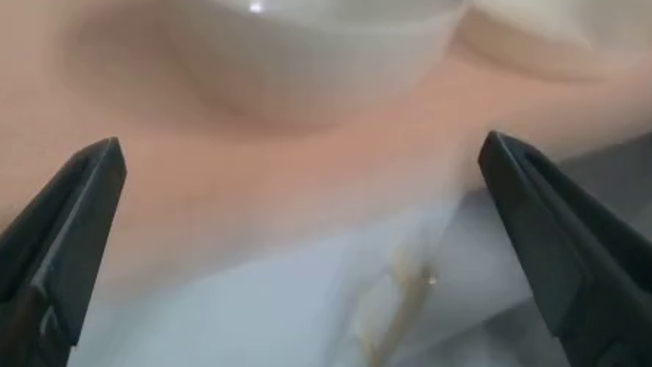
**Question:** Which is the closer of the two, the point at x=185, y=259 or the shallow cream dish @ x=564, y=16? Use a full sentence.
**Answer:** Out of the point at x=185, y=259 and the shallow cream dish @ x=564, y=16, closest to the camera is the point at x=185, y=259.

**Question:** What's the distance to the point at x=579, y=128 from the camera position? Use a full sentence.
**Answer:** The depth at the point at x=579, y=128 is 300 mm.

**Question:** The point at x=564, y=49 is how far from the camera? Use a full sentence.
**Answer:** The photo places the point at x=564, y=49 at a depth of 311 mm.

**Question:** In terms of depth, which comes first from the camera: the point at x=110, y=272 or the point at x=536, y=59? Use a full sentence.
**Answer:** Out of the point at x=110, y=272 and the point at x=536, y=59, closest to the camera is the point at x=110, y=272.

